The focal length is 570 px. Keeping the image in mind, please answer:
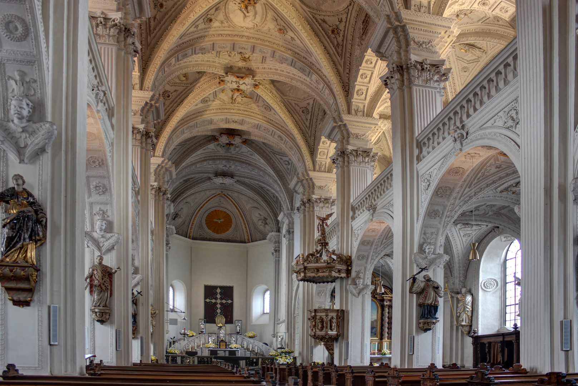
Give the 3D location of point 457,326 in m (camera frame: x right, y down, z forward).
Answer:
(6.15, 4.86, 20.70)

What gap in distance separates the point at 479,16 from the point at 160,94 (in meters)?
11.6

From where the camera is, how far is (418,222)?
1228cm

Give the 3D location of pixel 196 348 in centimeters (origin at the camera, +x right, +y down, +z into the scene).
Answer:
(-521, 872, 3177)

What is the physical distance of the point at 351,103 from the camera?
1880 cm

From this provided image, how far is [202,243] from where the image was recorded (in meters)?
38.0

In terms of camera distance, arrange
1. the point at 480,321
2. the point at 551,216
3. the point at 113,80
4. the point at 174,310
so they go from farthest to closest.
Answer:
1. the point at 174,310
2. the point at 480,321
3. the point at 113,80
4. the point at 551,216

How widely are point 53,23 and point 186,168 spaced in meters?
23.2

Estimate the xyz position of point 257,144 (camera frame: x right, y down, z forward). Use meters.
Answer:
(-1.60, -2.41, 28.44)

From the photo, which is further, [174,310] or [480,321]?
[174,310]

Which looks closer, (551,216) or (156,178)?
(551,216)

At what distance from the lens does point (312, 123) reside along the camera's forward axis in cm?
2367

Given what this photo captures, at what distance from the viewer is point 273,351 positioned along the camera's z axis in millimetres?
30703

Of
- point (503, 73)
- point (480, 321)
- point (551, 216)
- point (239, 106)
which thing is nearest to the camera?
point (551, 216)

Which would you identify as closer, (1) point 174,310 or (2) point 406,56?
(2) point 406,56

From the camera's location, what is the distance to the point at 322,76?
63.3 feet

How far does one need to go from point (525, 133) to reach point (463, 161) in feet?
9.27

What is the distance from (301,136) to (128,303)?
1378 centimetres

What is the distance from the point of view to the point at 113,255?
11.0 meters

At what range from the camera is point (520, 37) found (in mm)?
8086

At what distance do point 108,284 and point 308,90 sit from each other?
471 inches

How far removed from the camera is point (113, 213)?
432 inches

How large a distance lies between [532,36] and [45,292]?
7.03 metres
